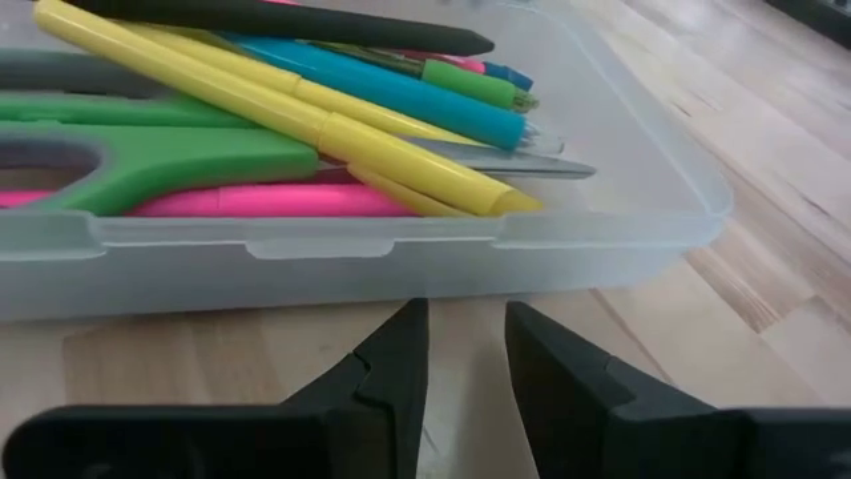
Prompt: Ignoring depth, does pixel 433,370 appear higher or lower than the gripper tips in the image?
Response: Lower

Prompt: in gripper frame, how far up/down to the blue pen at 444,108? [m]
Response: Up by 0.048 m

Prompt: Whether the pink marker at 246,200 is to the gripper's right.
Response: No

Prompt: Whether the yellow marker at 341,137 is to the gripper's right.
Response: No

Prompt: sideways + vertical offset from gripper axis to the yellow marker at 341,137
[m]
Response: Left by 0.031 m; up by 0.043 m

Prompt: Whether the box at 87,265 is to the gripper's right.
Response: No

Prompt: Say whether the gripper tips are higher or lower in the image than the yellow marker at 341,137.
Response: Lower

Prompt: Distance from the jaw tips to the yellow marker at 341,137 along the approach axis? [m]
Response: 0.008 m

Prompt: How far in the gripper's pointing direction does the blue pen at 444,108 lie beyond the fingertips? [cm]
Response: 2.8 cm

